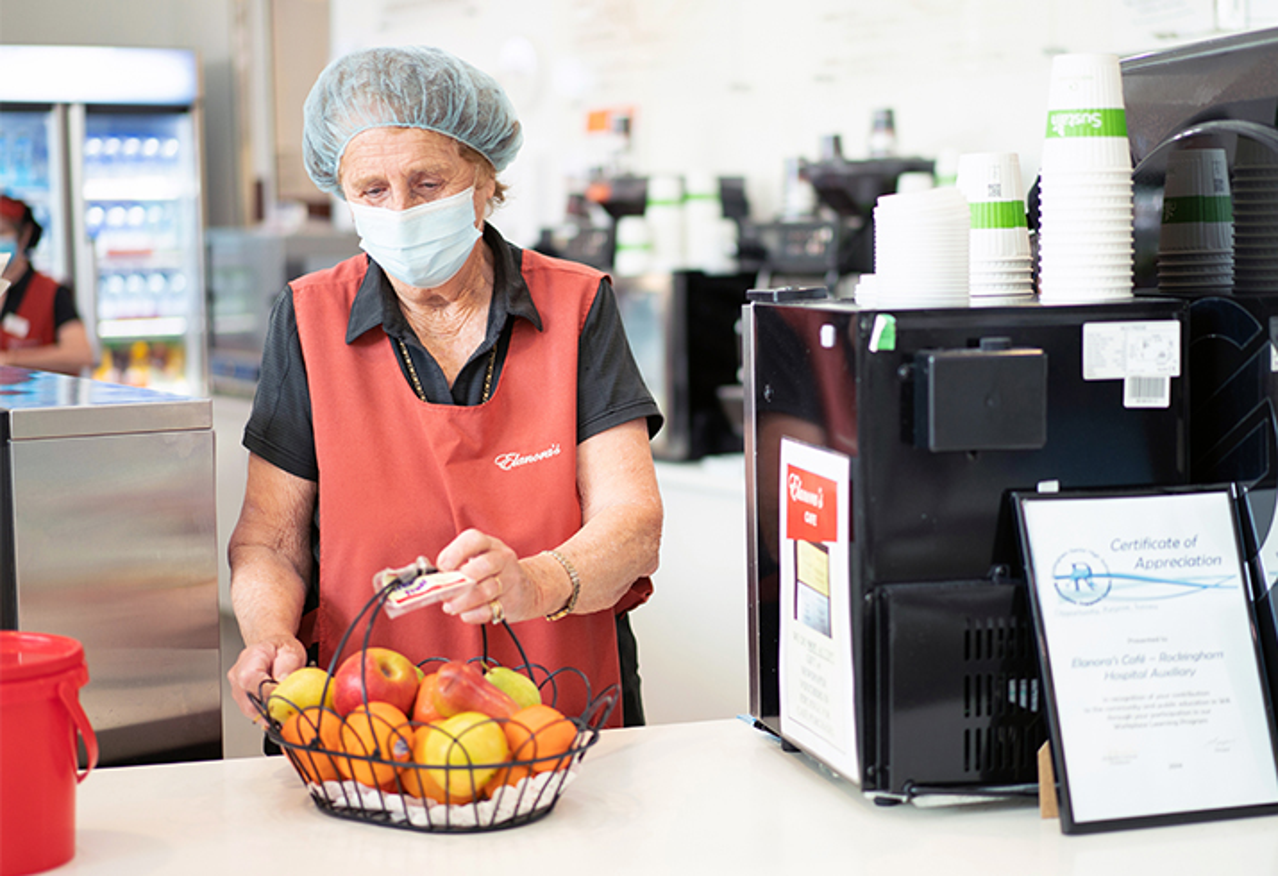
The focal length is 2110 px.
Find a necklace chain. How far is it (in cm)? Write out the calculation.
Location: (419, 383)
Edge pixels: (404, 363), (492, 378)
Size in pixels = sqrt((492 - 404)^2 + (378 - 363)^2) = 89 px
True size ≈ 9.5 cm
Distance = focal length * true size / size in pixels = 2110 * 9.5 / 89 = 225.2 cm
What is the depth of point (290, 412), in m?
2.209
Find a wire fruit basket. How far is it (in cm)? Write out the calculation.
Location: (440, 749)
Edge pixels: (286, 753), (597, 739)
Size in pixels = sqrt((597 - 286)^2 + (753 - 739)^2) = 311 px
True size ≈ 26.4 cm
Distance = focal length * true size / size in pixels = 2110 * 26.4 / 311 = 179.1 cm
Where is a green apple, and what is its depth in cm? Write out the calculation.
Location: (463, 751)
Edge pixels: (428, 771), (504, 732)
Size in pixels = sqrt((504 - 428)^2 + (771 - 732)^2) = 85 px
True size ≈ 7.2 cm
Distance = focal length * true size / size in pixels = 2110 * 7.2 / 85 = 178.7 cm
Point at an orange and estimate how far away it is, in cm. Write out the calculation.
Location: (374, 744)
Edge pixels: (365, 783), (385, 703)
Size in pixels = sqrt((385 - 365)^2 + (783 - 703)^2) = 82 px
True size ≈ 7.0 cm
Distance = focal length * true size / size in pixels = 2110 * 7.0 / 82 = 180.1 cm
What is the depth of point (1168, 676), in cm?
185.0
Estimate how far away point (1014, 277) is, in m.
2.001
